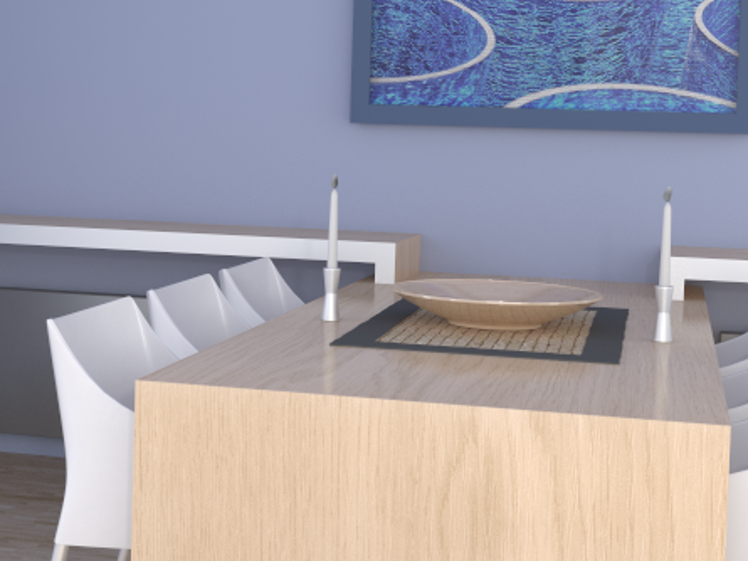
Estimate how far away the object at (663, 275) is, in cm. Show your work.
Edge pixels: (667, 189), (663, 343)
Real size ≈ 34.4 cm
Size in the image = √((667 - 663)² + (343 - 189)²) = 154 px
Focal length ≈ 1490 px
Distance from the camera = focal length × real size / size in the image = 1490 × 34.4 / 154 = 332.8 cm
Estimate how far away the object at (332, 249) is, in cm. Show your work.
Edge pixels: (336, 175), (329, 322)
Real size ≈ 34.8 cm
Size in the image = √((336 - 329)² + (322 - 175)²) = 147 px
Distance from the camera = focal length × real size / size in the image = 1490 × 34.8 / 147 = 352.7 cm
